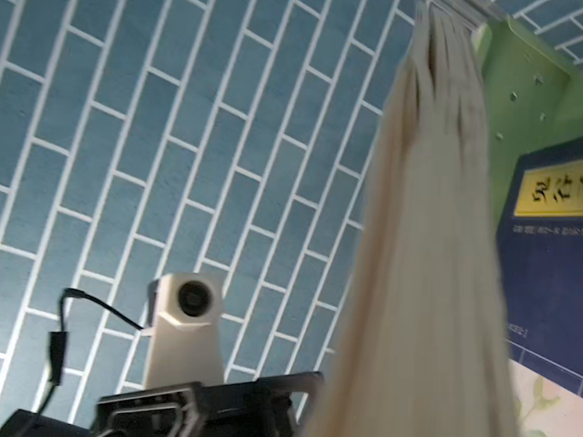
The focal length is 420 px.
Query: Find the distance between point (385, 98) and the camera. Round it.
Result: 25 inches
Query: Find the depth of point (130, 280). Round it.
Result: 25 inches
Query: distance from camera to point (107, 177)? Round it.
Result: 25 inches
